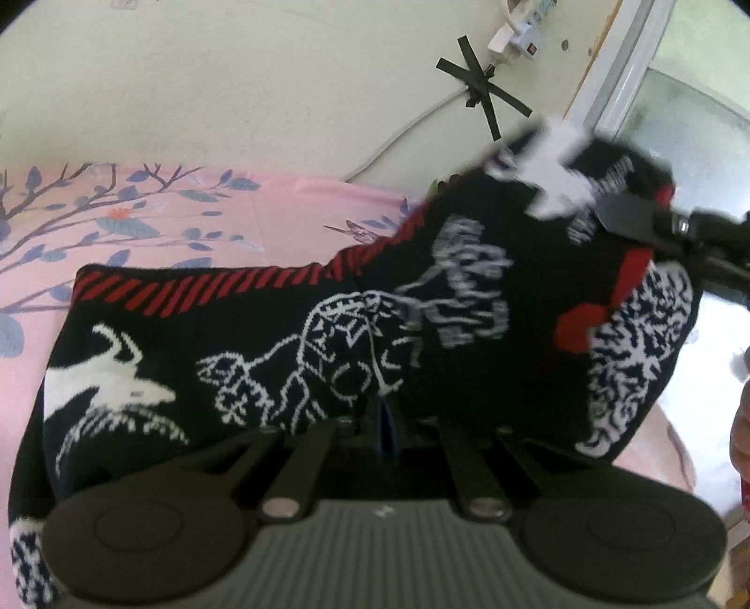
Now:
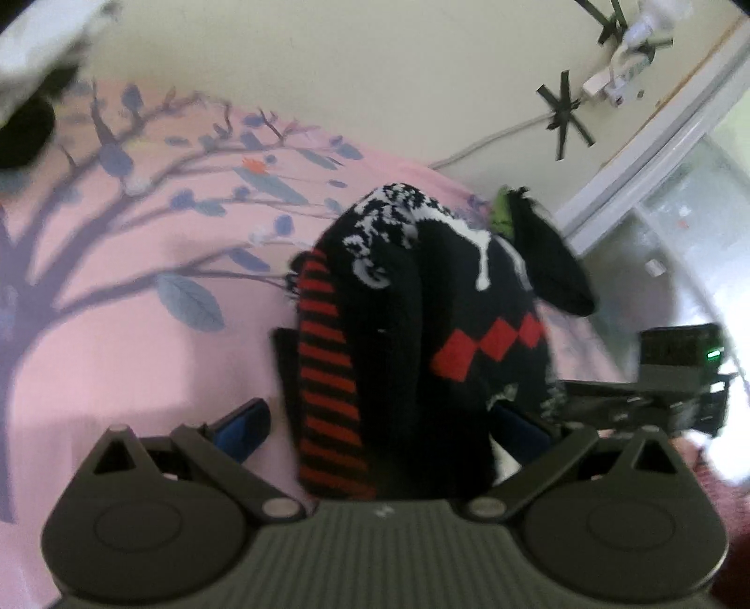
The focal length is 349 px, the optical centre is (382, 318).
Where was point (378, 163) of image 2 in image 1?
[275, 188]
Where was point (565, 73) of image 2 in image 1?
[463, 39]
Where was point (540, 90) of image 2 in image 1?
[440, 65]
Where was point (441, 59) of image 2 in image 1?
[312, 63]
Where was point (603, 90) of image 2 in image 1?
[511, 43]
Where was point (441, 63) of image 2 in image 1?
[314, 67]
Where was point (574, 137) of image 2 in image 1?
[504, 110]
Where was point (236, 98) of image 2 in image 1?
[123, 159]
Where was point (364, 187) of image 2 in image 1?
[244, 211]
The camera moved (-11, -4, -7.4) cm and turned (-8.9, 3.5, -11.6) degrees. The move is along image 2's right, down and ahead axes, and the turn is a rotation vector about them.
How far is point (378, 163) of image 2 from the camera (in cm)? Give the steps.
Match in image 1: (275, 188)
Lens distortion: too large to triangulate
Estimated depth ≈ 43.7 cm
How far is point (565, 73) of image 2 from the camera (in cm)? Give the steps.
Match in image 1: (463, 39)
Lens distortion: too large to triangulate
Estimated depth ≈ 39.2 cm
